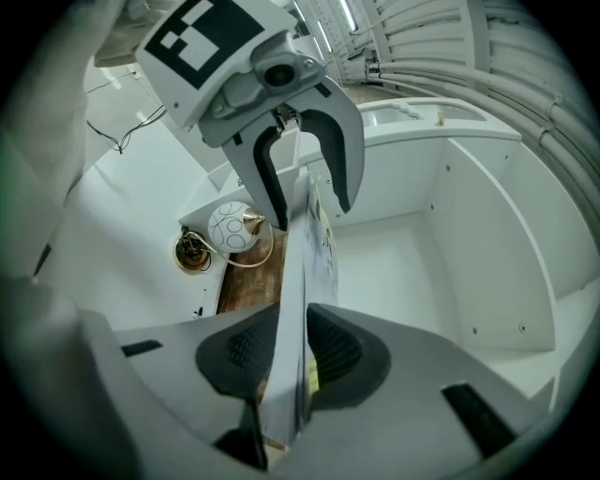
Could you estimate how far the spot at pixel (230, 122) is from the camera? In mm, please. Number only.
80

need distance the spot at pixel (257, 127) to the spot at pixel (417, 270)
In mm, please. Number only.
419

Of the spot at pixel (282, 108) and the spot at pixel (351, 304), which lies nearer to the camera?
spot at pixel (282, 108)

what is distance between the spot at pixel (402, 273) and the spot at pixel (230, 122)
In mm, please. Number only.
420

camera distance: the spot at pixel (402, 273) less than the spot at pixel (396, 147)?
No

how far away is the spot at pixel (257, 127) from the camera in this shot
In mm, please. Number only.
86

